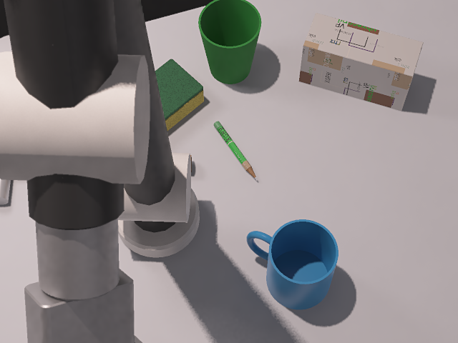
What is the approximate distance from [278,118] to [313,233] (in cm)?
23.1

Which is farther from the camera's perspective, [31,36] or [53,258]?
[53,258]

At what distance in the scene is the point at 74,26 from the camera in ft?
1.727

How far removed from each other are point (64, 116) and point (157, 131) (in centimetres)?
33.8

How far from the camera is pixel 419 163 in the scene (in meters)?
1.252

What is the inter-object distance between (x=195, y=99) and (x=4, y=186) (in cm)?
30.3

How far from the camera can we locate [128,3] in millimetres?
657

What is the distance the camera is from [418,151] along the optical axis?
126.1 centimetres

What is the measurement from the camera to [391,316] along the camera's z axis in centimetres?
114.9

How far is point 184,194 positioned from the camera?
107.3cm

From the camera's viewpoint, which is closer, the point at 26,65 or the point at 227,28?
the point at 26,65

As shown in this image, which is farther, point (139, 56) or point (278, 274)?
point (278, 274)

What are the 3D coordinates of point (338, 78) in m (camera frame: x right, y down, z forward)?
(0.162, -0.138, 1.273)

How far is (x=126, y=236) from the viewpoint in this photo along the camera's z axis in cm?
116.6

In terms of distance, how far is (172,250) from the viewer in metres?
1.173

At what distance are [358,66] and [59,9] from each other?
30.38 inches

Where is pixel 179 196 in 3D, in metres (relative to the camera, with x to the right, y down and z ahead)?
(-0.061, 0.031, 1.074)
